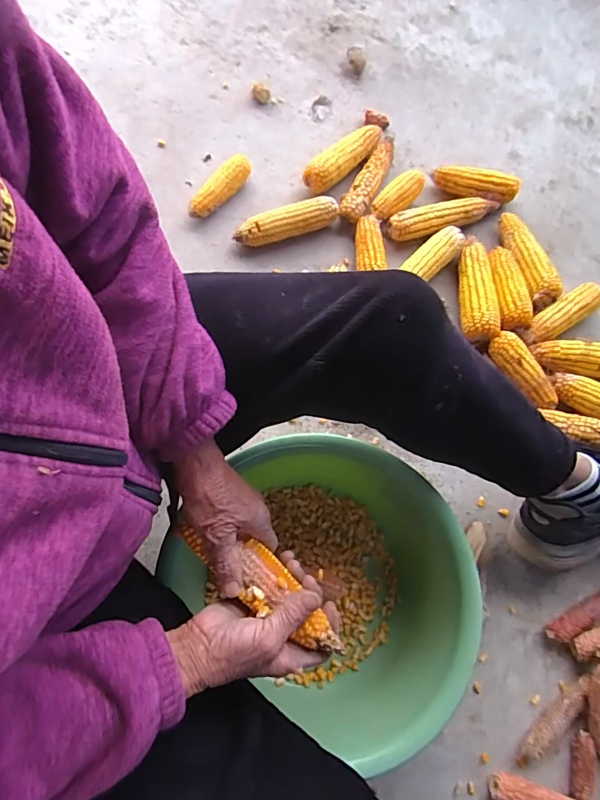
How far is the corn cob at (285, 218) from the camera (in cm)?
75.2
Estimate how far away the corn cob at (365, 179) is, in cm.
78.7
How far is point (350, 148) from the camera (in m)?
0.77
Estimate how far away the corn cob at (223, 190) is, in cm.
76.6
